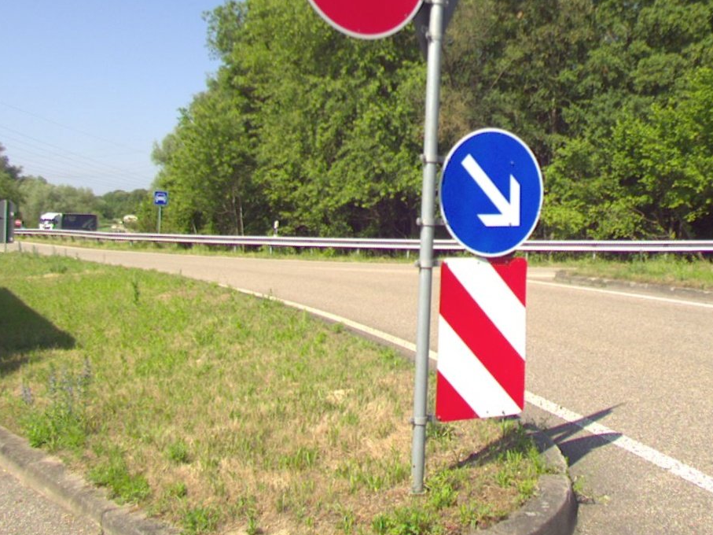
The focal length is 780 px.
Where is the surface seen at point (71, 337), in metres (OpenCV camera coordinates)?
(-2.97, 0.70, 8.49)

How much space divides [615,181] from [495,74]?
7.46m

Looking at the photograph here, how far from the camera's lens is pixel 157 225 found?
47549 mm

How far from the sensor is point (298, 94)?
33.5 meters

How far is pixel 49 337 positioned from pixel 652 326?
22.5 ft

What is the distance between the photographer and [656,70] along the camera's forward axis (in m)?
31.5

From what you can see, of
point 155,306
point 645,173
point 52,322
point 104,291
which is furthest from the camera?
point 645,173

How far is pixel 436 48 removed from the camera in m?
32.6

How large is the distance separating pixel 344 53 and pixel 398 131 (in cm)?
406

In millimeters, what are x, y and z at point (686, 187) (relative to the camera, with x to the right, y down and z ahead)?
(12076, -2816, 27929)

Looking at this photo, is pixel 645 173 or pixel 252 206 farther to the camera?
pixel 252 206

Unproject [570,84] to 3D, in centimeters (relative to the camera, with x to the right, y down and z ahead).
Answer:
(985, -815, 3510)

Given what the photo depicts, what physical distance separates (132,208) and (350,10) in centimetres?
4825

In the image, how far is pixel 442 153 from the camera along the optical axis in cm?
3321

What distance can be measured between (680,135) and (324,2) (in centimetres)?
2742

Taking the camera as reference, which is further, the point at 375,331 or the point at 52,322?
the point at 52,322

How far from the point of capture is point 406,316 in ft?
35.2

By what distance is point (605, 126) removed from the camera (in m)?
32.8

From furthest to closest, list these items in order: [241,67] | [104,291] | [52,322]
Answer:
[241,67] > [104,291] > [52,322]

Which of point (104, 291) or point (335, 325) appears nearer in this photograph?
point (335, 325)

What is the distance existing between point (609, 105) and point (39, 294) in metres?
24.3

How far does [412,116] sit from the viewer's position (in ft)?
104

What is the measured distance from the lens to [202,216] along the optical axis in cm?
4008
